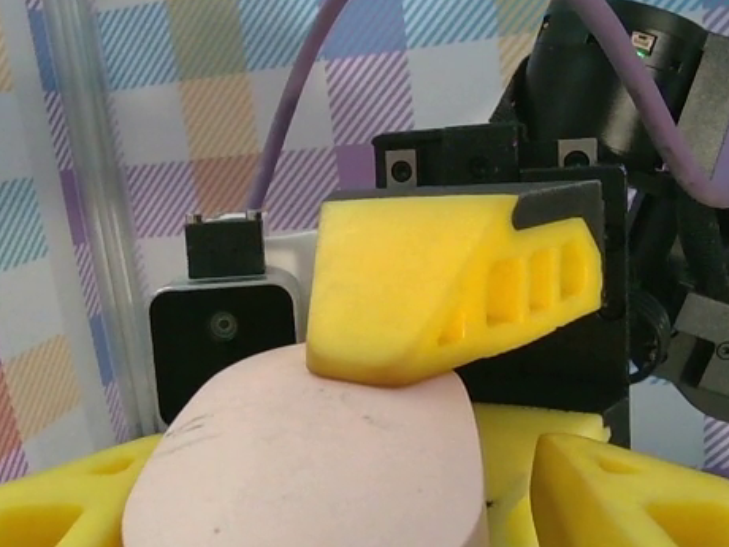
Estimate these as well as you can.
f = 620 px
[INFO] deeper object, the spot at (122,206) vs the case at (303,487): spot at (122,206)
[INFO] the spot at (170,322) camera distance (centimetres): 17.1
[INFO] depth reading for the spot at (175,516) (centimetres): 6.4
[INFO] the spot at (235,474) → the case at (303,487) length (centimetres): 0.8
